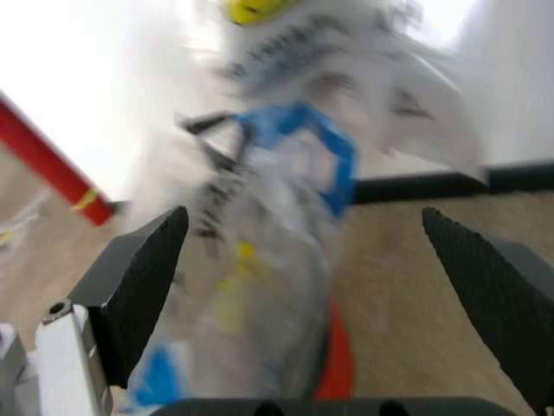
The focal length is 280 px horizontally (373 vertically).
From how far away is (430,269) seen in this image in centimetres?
46.3

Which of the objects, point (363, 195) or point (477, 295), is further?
point (363, 195)

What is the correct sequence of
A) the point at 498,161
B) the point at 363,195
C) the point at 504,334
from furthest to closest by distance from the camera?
the point at 363,195 > the point at 498,161 > the point at 504,334

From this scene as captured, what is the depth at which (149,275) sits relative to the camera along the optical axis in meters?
0.09

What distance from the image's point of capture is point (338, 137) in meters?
0.32

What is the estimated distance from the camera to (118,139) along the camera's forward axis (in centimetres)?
68.6

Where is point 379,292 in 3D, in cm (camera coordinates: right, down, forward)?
(18.6, 10.9, 48.3)

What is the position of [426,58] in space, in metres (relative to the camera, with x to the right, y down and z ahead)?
(0.132, -0.095, 0.237)

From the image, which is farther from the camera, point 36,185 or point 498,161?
point 36,185

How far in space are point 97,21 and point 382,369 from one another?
63.2 centimetres

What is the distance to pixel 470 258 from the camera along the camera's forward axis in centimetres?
9.3

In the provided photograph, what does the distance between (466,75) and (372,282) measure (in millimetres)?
328

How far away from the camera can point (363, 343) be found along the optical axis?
17.98 inches

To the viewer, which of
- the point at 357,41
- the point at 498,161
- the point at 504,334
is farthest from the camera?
the point at 498,161

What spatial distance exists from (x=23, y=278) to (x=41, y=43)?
30.77 inches

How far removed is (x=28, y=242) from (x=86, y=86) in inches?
34.20

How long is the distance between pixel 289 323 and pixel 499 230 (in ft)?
1.35

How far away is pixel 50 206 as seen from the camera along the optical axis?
4.010ft

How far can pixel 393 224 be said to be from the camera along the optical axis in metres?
0.53

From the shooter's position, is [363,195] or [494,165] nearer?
[494,165]

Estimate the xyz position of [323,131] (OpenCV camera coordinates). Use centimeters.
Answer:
(6.0, -6.8, 33.2)

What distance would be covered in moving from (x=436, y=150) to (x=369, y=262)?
266 mm

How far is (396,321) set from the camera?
0.45 metres
